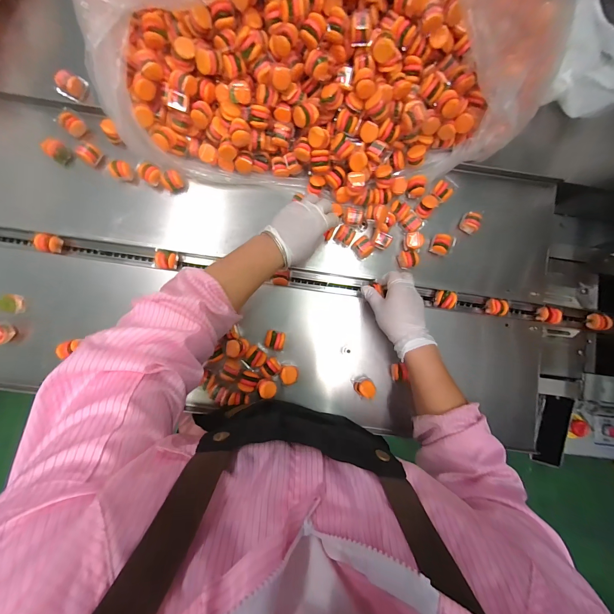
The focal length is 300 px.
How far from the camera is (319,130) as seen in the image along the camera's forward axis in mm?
460

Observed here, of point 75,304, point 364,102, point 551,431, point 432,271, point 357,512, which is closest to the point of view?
point 357,512

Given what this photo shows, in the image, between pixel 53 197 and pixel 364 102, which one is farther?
pixel 53 197

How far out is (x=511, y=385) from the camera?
2.339ft

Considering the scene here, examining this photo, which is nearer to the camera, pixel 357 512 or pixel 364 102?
pixel 357 512

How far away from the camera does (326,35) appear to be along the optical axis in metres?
0.432

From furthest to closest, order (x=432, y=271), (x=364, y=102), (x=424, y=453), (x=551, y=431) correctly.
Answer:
(x=432, y=271), (x=551, y=431), (x=364, y=102), (x=424, y=453)

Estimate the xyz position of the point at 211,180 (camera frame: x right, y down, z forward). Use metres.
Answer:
(-0.167, -0.220, 0.515)

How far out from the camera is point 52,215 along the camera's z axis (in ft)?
2.580

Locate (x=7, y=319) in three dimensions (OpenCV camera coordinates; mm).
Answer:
(-489, 20, 481)

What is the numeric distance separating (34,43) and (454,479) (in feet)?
3.360

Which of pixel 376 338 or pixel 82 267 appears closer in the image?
pixel 376 338

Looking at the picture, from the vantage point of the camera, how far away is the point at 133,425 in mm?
253

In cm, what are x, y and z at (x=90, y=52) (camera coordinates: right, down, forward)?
(-29.9, -35.2, 40.9)

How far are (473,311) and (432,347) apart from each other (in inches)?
8.45

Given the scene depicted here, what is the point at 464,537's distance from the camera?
24.0 centimetres

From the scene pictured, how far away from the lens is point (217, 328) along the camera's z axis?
1.176ft

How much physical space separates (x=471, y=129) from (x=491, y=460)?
1.677 ft

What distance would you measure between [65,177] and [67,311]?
0.611 m

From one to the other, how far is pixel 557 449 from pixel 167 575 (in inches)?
34.45

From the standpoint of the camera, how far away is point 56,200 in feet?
2.525

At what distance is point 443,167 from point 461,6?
0.207m

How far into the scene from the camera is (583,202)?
75.1 centimetres
